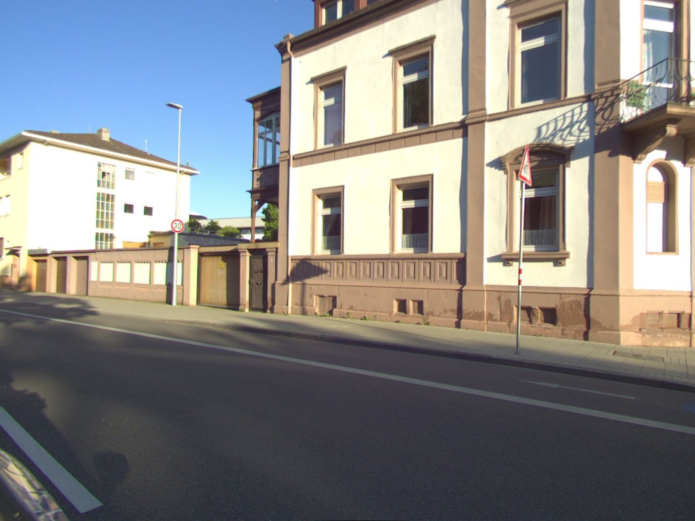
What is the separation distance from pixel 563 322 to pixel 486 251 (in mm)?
2439

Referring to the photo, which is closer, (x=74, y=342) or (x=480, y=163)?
(x=74, y=342)

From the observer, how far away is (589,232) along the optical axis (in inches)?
376

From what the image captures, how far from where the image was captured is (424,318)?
1189cm

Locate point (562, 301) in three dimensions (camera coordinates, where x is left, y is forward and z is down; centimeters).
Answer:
(-494, 978, 92)

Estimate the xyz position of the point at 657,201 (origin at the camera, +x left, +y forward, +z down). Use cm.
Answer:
(-708, 965, -130)

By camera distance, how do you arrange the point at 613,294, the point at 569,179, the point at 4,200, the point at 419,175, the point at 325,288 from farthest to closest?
the point at 4,200 > the point at 325,288 > the point at 419,175 > the point at 569,179 > the point at 613,294

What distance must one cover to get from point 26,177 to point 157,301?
18.9 metres

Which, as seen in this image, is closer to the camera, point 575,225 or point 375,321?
point 575,225

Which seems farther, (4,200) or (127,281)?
(4,200)

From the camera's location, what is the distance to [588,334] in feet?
30.7

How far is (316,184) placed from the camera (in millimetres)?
14630

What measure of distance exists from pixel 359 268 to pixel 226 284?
23.1 ft

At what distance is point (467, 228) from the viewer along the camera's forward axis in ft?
37.0

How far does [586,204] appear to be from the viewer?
9603 mm

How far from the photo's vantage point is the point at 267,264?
15.9 metres

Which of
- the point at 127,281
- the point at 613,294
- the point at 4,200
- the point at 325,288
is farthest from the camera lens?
the point at 4,200

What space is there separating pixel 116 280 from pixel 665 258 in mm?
23571

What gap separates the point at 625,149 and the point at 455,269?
4698 millimetres

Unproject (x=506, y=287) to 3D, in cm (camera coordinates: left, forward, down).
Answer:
(-395, 1062, 64)

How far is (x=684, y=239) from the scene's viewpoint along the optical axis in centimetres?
942

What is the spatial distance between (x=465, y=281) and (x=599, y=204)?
3569 mm

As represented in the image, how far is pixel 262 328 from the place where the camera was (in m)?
11.7
